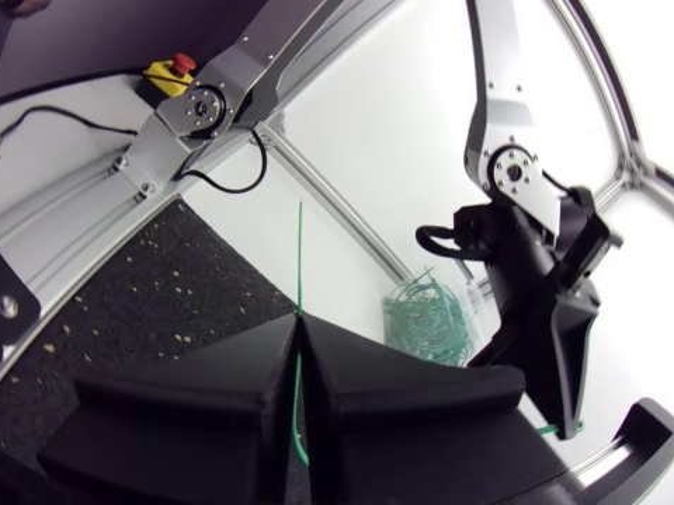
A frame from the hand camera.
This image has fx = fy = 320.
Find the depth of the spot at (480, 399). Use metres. 0.040 m
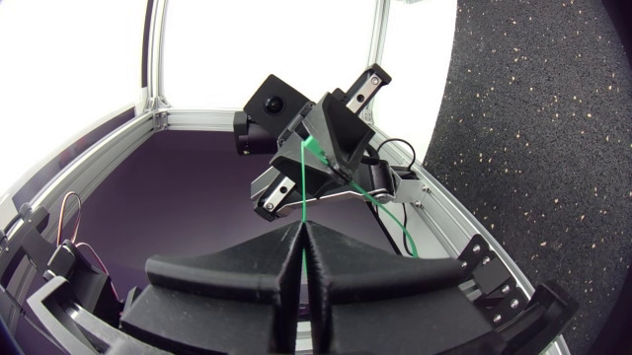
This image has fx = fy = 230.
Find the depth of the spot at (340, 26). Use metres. 0.644 m
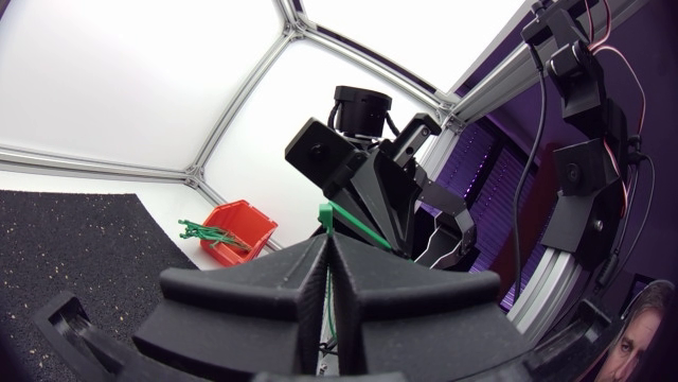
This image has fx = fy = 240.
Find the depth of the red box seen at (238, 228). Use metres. 0.716 m
